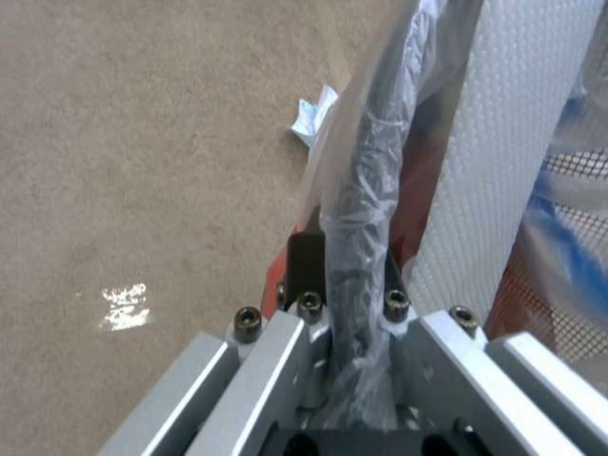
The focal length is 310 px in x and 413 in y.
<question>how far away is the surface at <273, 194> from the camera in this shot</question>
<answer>52.5 cm.</answer>
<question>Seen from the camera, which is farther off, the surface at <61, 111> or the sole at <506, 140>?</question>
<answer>The surface at <61, 111>.</answer>
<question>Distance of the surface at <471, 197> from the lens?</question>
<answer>12.6 cm.</answer>
